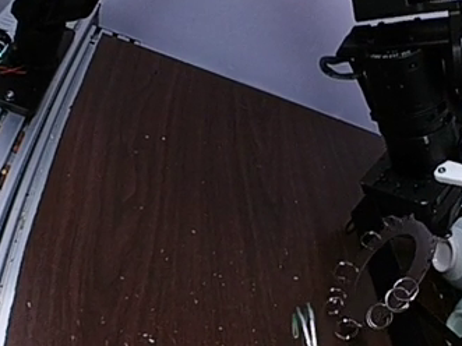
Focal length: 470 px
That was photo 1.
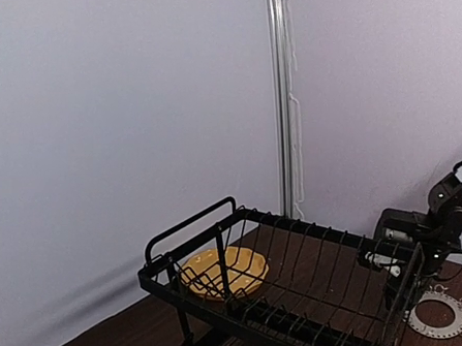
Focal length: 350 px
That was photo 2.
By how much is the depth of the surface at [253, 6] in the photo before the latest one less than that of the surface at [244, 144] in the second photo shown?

15.4 cm

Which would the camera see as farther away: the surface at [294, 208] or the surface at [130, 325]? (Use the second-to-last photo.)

the surface at [294, 208]

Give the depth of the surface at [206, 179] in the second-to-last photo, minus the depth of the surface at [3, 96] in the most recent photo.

13.1 cm

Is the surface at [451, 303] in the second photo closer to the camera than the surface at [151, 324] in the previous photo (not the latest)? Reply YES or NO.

NO

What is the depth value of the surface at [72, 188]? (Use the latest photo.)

55.9 cm

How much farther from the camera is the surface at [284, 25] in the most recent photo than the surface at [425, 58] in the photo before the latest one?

63.5 cm

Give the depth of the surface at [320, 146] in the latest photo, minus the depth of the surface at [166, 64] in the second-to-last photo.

24.5 cm

